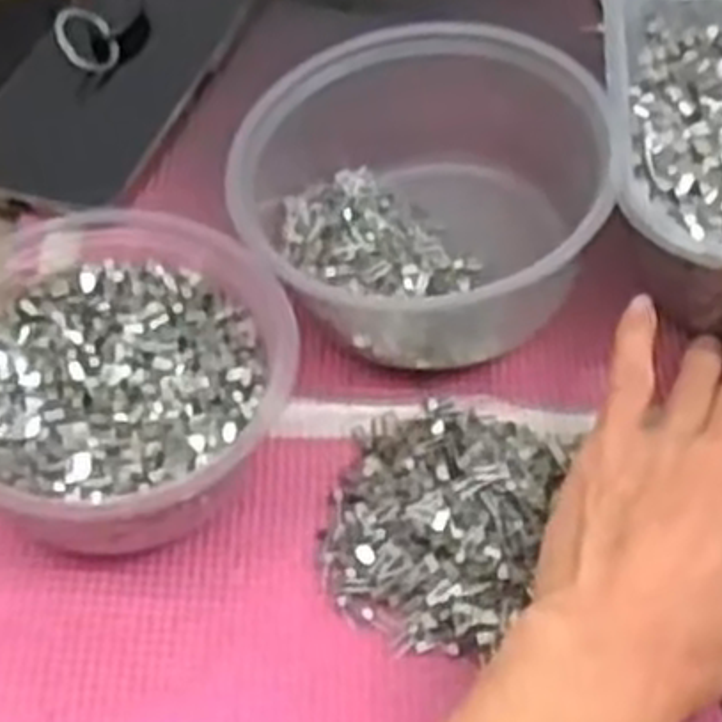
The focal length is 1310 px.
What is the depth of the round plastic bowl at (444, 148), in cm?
48.2
